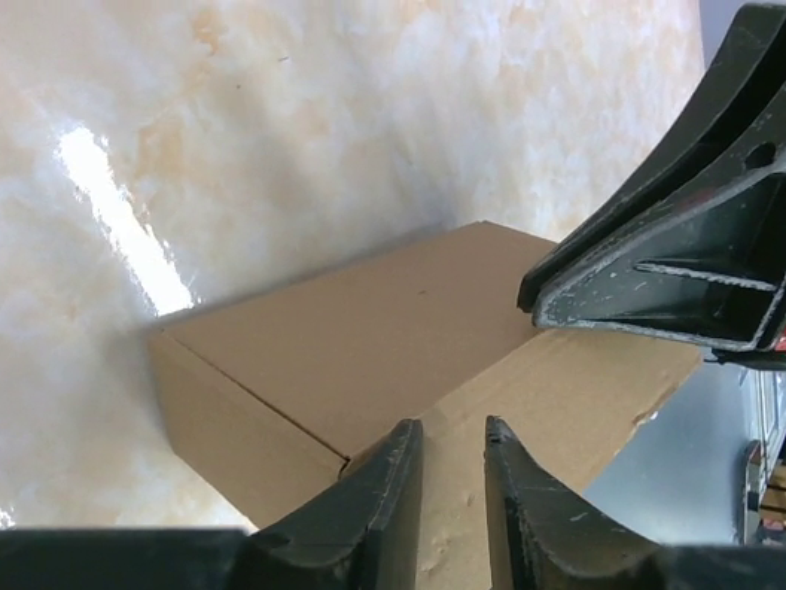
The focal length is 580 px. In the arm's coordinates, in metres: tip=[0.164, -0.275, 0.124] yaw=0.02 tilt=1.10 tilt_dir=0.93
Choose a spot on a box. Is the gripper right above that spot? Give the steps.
Box: pixel (285, 380)
Spot straight below the gripper: (425, 428)
Error right in the picture ≈ -0.015 m
Error up in the picture ≈ 0.011 m
Picture right, in the arm's axes = (cos(yaw), sin(yaw)) = (cos(0.02), sin(0.02)) = (1.000, 0.020)
Picture up, in the arm's axes = (-sin(yaw), cos(yaw)) = (-0.020, 1.000)
Move = error right × picture right + error up × picture up = -0.015 × (1.000, 0.020) + 0.011 × (-0.020, 1.000) = (-0.015, 0.011) m
New position = tip + move = (0.164, -0.275) + (-0.015, 0.011) = (0.149, -0.264) m
Distance to move = √((-0.015)² + 0.011²) = 0.019 m
Lined up (within 0.02 m)? 0.019 < 0.02, so yes
